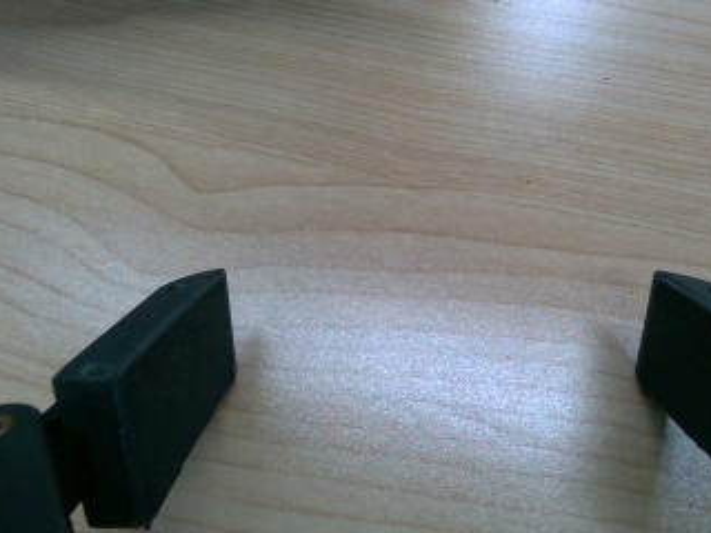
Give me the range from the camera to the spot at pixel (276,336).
4.2 in

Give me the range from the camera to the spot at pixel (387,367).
4.0 in

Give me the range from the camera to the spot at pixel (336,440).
3.7 in

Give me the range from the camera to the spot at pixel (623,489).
3.4 in

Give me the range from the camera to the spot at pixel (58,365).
4.2 in

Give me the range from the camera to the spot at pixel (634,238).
4.4 in

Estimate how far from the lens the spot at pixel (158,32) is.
6.2 in

